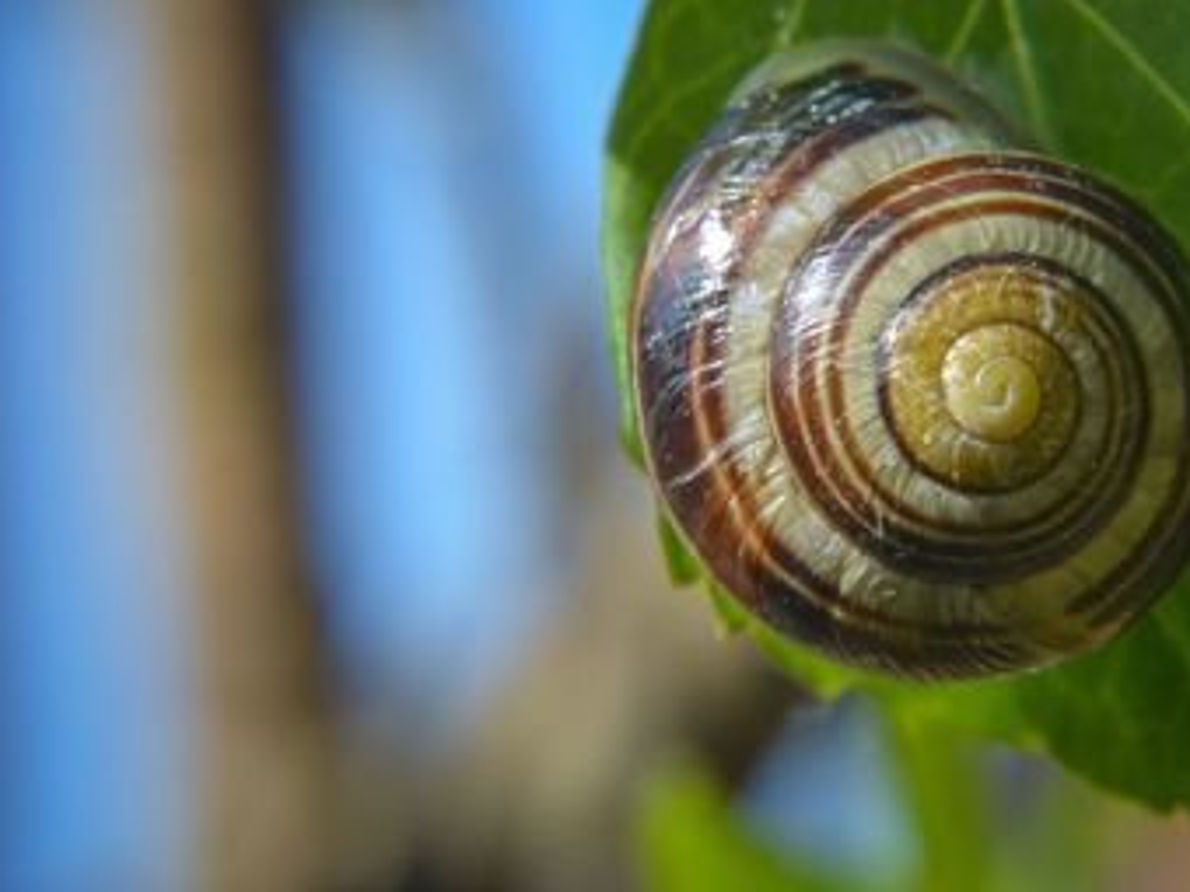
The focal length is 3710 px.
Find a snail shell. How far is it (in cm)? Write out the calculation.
Position in the image: (918, 372)
Edges: (722, 120), (1114, 631)
Size in the image = sqrt((1114 - 722)^2 + (631 - 120)^2) = 644 px
True size: about 2.1 cm
Depth = focal length * true size / size in the image = 3710 * 2.1 / 644 = 12.1 cm
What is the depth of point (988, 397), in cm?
11.9
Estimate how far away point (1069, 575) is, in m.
0.117
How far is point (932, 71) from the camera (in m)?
0.123
